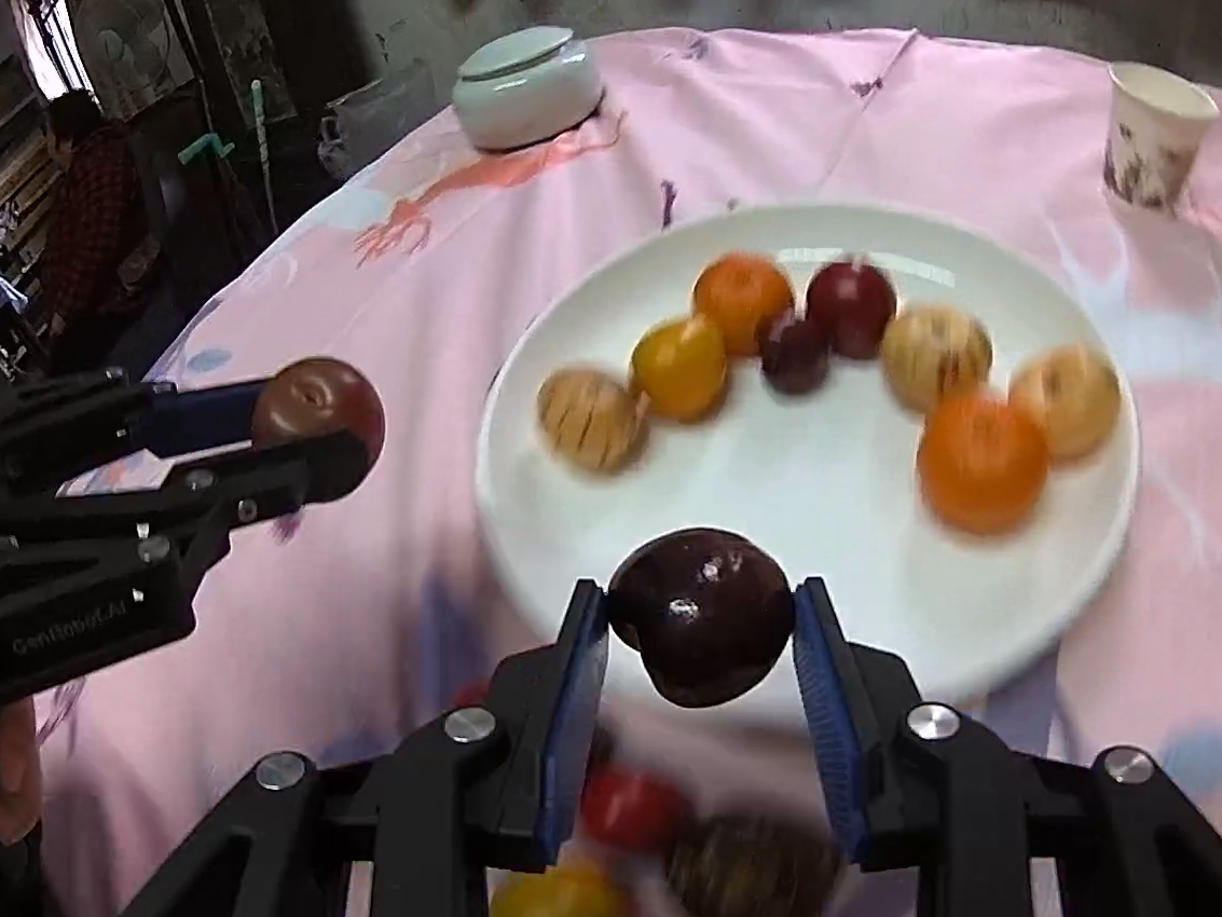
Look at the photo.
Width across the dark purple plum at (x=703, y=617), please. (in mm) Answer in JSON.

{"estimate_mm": 29}

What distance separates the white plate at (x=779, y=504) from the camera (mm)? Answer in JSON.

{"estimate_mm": 244}

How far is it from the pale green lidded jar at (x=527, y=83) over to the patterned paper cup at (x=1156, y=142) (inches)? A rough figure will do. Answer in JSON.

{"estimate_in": 18}

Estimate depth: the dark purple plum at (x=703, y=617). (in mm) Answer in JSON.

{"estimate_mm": 107}

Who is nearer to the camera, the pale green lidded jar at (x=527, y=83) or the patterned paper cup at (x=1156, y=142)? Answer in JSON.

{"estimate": "patterned paper cup"}

